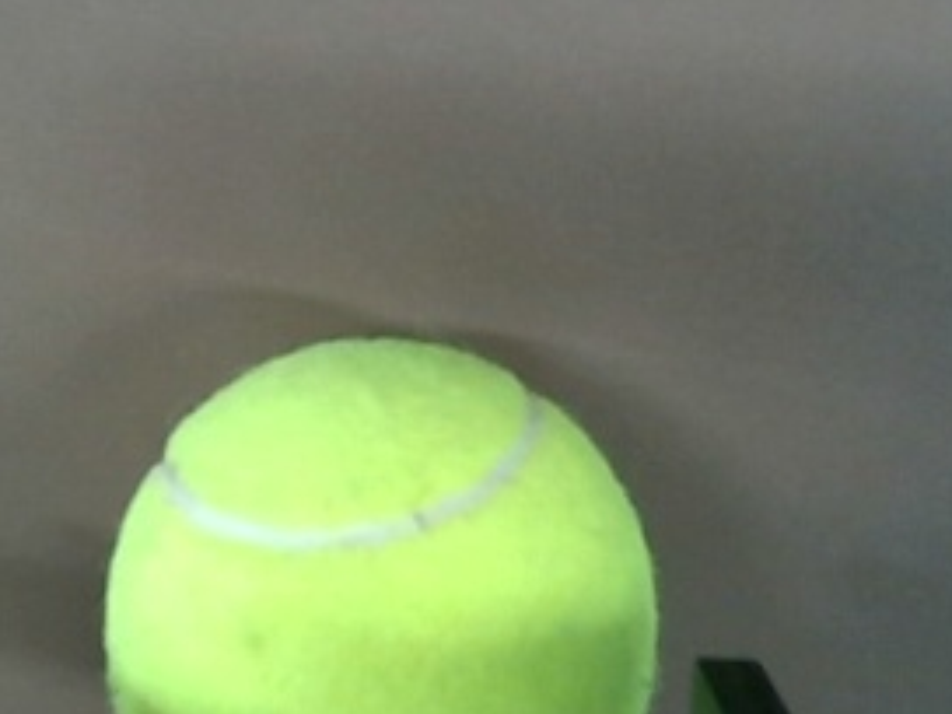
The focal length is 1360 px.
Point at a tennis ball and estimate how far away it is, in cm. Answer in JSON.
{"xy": [379, 589], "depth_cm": 14.5}
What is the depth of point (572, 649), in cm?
15.0
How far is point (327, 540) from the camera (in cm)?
14.7
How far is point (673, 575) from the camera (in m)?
0.204
